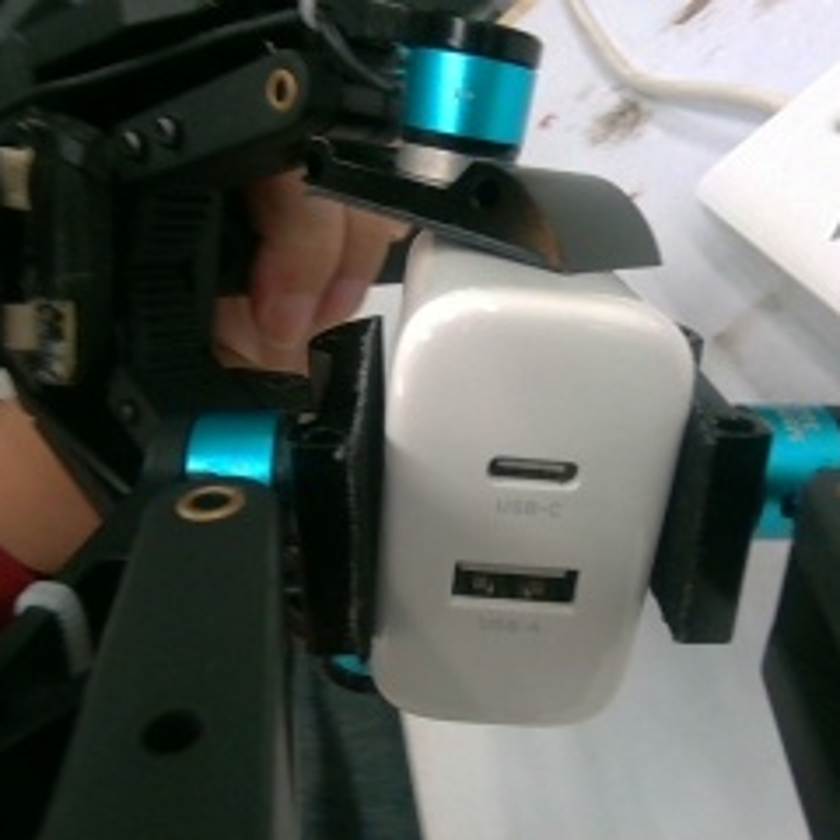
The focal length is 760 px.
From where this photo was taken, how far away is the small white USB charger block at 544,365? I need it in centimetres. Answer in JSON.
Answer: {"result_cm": 8.5}
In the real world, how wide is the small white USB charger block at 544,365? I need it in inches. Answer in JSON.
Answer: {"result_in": 1.3}
